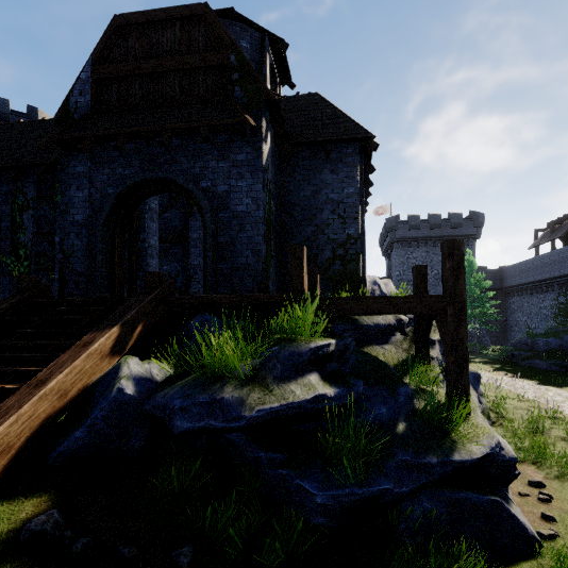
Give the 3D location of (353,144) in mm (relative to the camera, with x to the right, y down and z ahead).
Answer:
(2587, -5079, 12634)

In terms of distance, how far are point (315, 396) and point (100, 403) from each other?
2771mm

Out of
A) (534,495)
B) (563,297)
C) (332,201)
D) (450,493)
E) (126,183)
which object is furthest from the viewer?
(563,297)

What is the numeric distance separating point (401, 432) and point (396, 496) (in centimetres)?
97

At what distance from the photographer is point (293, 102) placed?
47.5 feet

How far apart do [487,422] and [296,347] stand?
8900 millimetres

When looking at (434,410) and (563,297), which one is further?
(563,297)

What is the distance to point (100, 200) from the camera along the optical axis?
10.8 m

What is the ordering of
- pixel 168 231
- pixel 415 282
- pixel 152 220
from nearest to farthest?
pixel 415 282 → pixel 152 220 → pixel 168 231

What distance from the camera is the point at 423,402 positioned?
601cm

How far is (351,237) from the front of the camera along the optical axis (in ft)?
40.3

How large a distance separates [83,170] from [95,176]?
398mm

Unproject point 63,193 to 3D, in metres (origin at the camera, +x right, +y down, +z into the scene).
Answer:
(-6.73, -2.75, 11.05)

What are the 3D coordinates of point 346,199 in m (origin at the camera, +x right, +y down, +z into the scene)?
(2.30, -3.04, 12.46)

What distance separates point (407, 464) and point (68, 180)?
11994mm

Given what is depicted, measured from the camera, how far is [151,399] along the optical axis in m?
4.55

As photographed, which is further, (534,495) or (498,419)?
(498,419)

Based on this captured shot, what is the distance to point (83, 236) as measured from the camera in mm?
10754

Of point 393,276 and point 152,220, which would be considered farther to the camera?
point 393,276

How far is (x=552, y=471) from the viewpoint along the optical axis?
723 cm

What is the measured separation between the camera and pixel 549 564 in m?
4.44

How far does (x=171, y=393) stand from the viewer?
4.53m

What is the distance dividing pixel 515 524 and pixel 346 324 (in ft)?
17.8
